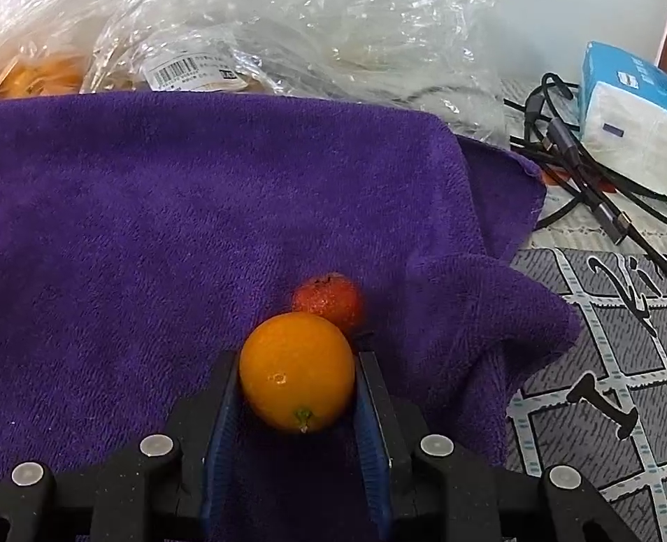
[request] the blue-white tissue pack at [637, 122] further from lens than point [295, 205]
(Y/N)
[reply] Y
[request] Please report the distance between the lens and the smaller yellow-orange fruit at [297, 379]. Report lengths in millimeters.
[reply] Somewhere near 100 millimeters.
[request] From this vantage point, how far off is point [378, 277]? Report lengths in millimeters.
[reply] Approximately 157 millimeters.
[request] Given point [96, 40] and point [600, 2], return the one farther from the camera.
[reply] My answer is point [600, 2].
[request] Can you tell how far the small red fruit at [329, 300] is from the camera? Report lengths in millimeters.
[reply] It's about 128 millimeters away.
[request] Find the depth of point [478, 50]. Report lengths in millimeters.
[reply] Maybe 243 millimeters.
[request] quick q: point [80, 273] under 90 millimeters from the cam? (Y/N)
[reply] N
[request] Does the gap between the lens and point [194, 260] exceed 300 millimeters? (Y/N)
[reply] N
